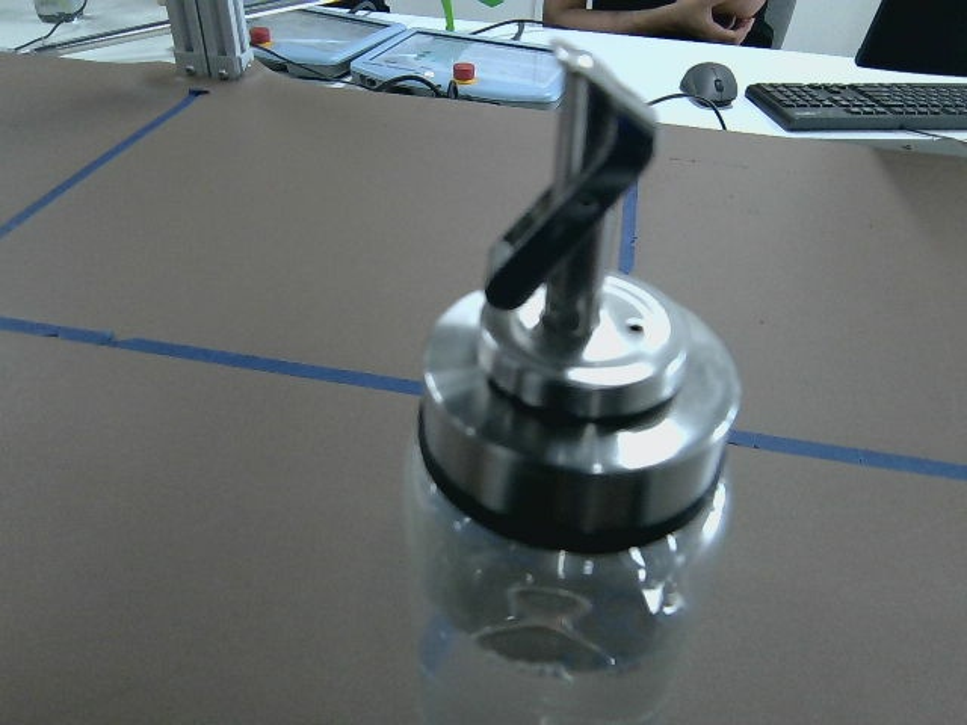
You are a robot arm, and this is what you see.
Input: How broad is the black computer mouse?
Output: I'd put it at 0.078 m.
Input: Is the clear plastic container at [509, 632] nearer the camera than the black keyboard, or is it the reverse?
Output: The clear plastic container is in front.
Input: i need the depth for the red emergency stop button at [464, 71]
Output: I'd estimate 0.899 m.
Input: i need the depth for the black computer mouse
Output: That's 0.984 m.
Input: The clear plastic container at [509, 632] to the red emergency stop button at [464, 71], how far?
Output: The distance is about 0.885 m.
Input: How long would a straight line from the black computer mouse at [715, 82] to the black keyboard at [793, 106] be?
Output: roughly 0.113 m
